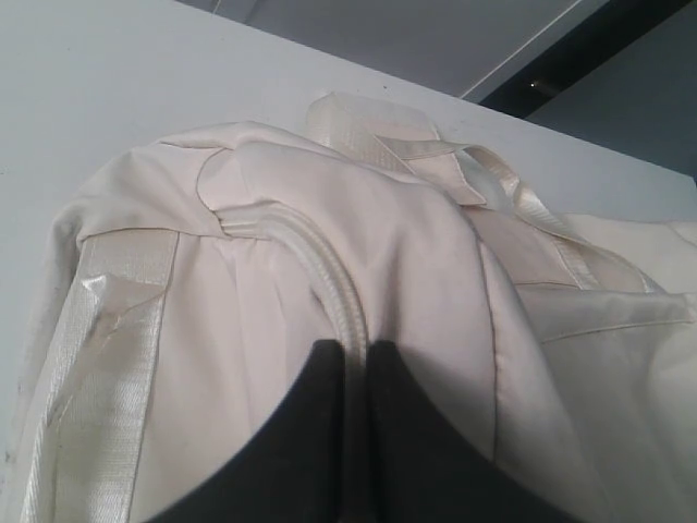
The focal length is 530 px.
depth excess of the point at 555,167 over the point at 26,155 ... 282 millimetres
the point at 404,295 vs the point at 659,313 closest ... the point at 404,295
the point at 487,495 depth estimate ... 64 millimetres
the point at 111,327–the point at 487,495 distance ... 197 millimetres
